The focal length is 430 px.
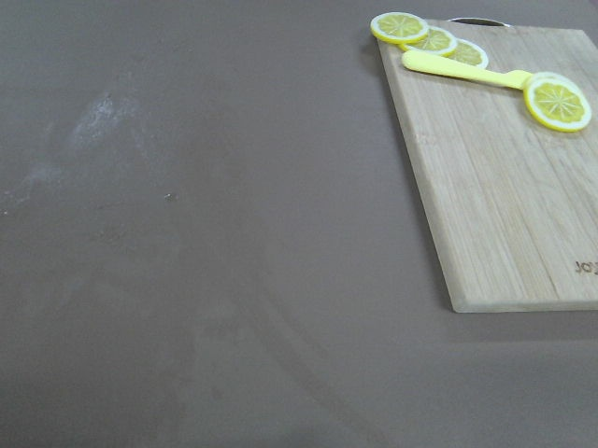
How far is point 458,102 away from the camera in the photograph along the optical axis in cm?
38.1

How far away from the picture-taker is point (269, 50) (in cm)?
42.8

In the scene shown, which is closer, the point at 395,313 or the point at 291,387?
the point at 291,387

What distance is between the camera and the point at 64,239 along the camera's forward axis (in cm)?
28.1

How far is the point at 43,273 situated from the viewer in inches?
10.47

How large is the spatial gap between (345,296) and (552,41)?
38.7cm

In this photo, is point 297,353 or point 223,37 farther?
point 223,37

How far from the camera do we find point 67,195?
30.2cm

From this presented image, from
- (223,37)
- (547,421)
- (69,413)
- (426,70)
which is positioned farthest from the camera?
(223,37)

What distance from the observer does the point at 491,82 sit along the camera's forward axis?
1.302 ft

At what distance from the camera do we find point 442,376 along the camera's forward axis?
0.253 m

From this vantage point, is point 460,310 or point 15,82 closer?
point 460,310

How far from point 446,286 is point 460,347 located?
0.042 meters

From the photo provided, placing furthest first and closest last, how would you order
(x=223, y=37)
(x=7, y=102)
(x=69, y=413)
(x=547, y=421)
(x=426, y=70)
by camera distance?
1. (x=223, y=37)
2. (x=426, y=70)
3. (x=7, y=102)
4. (x=547, y=421)
5. (x=69, y=413)

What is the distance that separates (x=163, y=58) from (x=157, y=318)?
0.261 meters

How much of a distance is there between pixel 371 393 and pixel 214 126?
0.237 metres

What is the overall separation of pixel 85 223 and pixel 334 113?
0.219m

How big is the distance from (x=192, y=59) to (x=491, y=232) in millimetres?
304

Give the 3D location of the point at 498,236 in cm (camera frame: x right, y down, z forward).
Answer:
(13.7, 1.0, 29.7)

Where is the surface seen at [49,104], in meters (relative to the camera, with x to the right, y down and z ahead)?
(-0.205, -0.097, 0.353)

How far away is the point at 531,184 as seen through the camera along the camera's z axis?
0.330 m

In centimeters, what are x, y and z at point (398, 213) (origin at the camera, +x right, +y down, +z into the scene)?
(7.3, -0.7, 32.2)

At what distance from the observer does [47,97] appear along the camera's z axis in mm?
357
